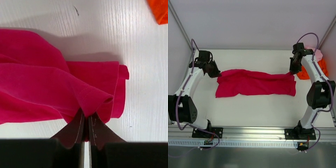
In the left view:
> Depth reading at the point at (x=7, y=136)? Reply in plain English.
The camera is 355 mm from the point at (x=7, y=136).
> Which has the larger distance to the camera, the point at (x=164, y=33) or the point at (x=15, y=76)? Reply in plain English.
The point at (x=164, y=33) is more distant.
> I want the depth gap: how far behind the point at (x=44, y=100) is the point at (x=114, y=24)? Reply in plain English.
Something like 53 mm.
> Depth reading at the point at (x=76, y=52)? Reply in plain English.
I'd say 258 mm.
> Work out how far the point at (x=162, y=85) is from the camera's viewpoint. Reply in plain English.
The point at (x=162, y=85) sits about 281 mm away.
